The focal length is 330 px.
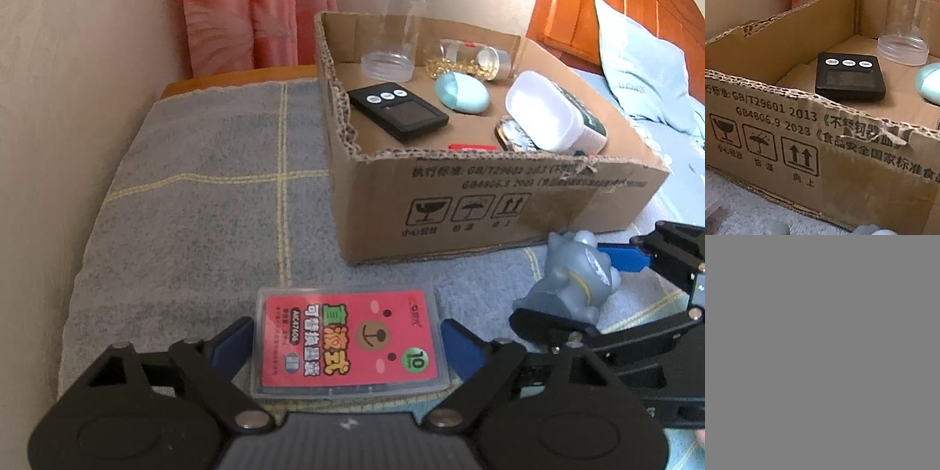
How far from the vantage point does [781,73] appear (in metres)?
0.274

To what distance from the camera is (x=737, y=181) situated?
0.646 feet

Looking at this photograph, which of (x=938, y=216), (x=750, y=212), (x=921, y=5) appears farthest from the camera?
(x=921, y=5)

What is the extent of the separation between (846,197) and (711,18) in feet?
1.193

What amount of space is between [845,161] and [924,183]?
0.036m

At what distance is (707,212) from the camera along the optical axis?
172 millimetres

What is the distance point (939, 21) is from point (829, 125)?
0.803 feet

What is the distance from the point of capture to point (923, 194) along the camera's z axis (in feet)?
0.424

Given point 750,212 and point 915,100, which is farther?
point 915,100

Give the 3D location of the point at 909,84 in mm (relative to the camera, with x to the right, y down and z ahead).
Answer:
(75, -31, 282)

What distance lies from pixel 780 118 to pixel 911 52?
8.07 inches

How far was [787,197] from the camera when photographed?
7.05 inches

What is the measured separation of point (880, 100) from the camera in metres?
0.246

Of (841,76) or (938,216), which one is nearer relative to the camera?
(938,216)

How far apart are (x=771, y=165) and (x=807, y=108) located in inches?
1.91

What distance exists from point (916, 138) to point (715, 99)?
0.102 m

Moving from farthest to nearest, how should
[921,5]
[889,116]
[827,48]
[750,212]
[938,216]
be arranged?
[827,48] > [921,5] > [889,116] > [750,212] > [938,216]

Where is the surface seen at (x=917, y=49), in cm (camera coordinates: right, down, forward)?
(9.1, -7.0, 31.0)

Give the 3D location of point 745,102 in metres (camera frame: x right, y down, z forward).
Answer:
(-0.037, -0.008, 0.154)

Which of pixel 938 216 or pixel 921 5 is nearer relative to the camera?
pixel 938 216

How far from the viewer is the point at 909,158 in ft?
0.408

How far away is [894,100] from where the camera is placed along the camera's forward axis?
0.816 feet

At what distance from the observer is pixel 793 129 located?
148 millimetres
